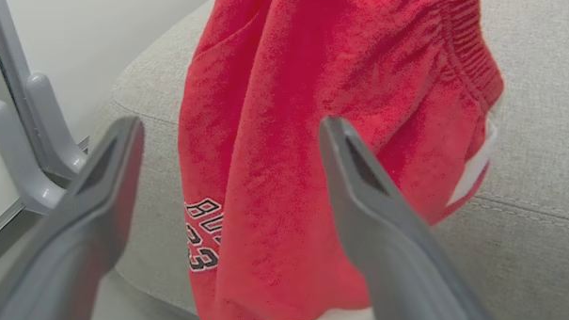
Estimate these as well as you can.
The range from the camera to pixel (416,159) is 6.6 in.
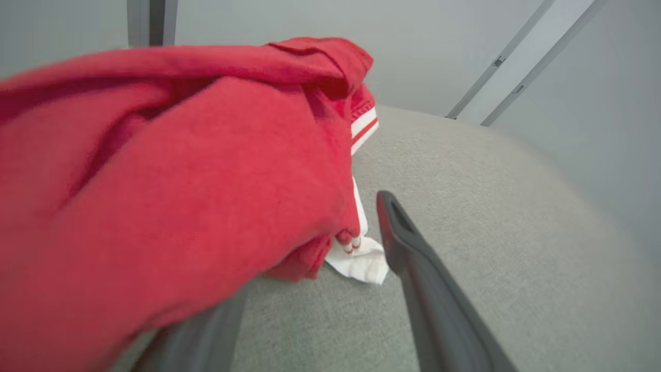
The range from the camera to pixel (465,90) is 38.7 in.
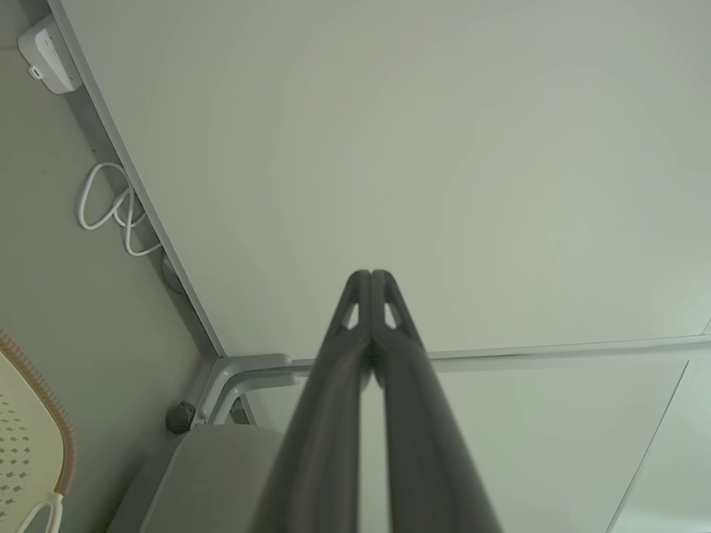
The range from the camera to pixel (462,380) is 36.1 in.
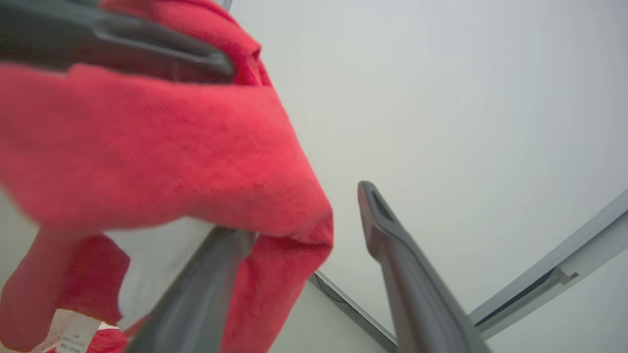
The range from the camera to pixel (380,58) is 20.6 in.
